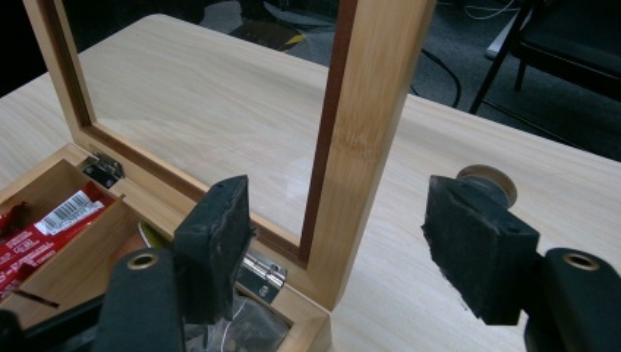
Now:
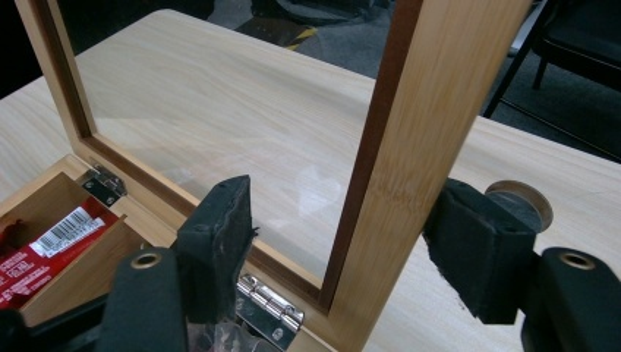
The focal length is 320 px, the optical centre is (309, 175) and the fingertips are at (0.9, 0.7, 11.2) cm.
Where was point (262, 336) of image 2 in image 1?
[250, 295]
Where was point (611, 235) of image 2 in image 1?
[567, 210]
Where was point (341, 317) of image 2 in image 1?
[317, 269]
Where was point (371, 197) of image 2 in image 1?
[334, 151]
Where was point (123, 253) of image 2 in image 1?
[123, 230]
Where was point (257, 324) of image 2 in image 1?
[245, 284]
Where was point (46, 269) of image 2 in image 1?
[50, 245]
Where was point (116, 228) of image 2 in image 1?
[115, 207]
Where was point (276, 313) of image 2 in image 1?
[262, 273]
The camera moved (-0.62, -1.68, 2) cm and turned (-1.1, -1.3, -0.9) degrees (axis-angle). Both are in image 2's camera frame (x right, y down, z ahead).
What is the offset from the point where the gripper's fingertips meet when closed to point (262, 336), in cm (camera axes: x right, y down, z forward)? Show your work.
In image 1: (250, 295)
Lens distortion: small
Without the rotation = (250, 295) rotated by (1.1, 1.3, 0.9) degrees = (256, 287)
Disparity in y = 287 - 336 = -49 px
Pixels from centre = 287 - 175 = 112 px
Depth = (focal length * move down - pixels from centre * move ahead) / disparity = (320 * (-1.68) - 112 * 2) / (-49) = (-537.6 - 224) / (-49) = -761.6 / (-49) = 15.5 cm
Right of the camera = (x - centre x) * depth / focal length = (262 - 309) * 15.5 / 320 = -2.3 cm
Down from the camera = (y - centre y) * depth / focal length = (336 - 175) * 15.5 / 320 = 7.8 cm
From the fingertips = (right, down, depth) - fingertips = (-2.3, 7.8, 15.5) - (0.9, 0.7, 11.2) = (-3.2, 7.1, 4.3) cm
Is that point where the fingertips would close? no
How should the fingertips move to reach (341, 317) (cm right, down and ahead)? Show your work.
In image 1: (317, 269)
Lens distortion: small
Without the rotation = (317, 269) rotated by (1.1, 1.3, 0.9) degrees = (323, 263)
Disparity in y = 263 - 317 = -54 px
Pixels from centre = 263 - 175 = 88 px
Depth = (focal length * move down - pixels from centre * move ahead) / disparity = (320 * (-1.68) - 88 * 2) / (-54) = (-537.6 - 176) / (-54) = -713.6 / (-54) = 13.2 cm
Right of the camera = (x - centre x) * depth / focal length = (341 - 309) * 13.2 / 320 = 1.3 cm
Down from the camera = (y - centre y) * depth / focal length = (317 - 175) * 13.2 / 320 = 5.9 cm
From the fingertips = (right, down, depth) - fingertips = (1.3, 5.9, 13.2) - (0.9, 0.7, 11.2) = (0.4, 5.2, 2.0) cm
Is that point where the fingertips would close? no
